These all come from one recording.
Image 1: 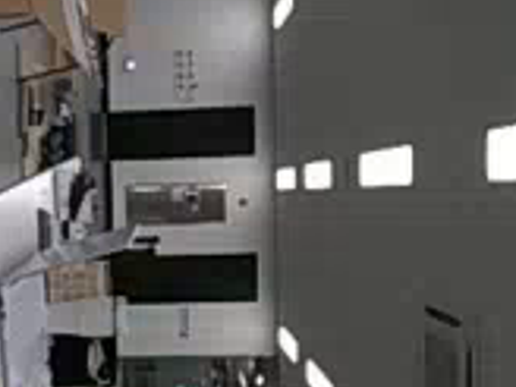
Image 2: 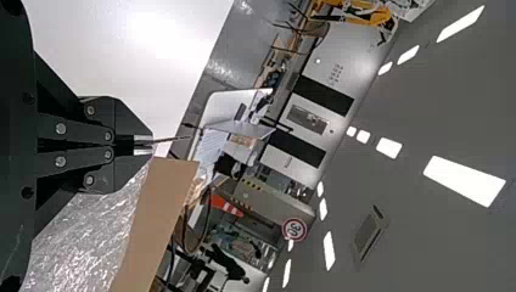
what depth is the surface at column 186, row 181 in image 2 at 1.4 ft
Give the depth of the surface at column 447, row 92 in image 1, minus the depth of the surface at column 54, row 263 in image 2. 13.5 ft
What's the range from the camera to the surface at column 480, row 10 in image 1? 13.0 ft
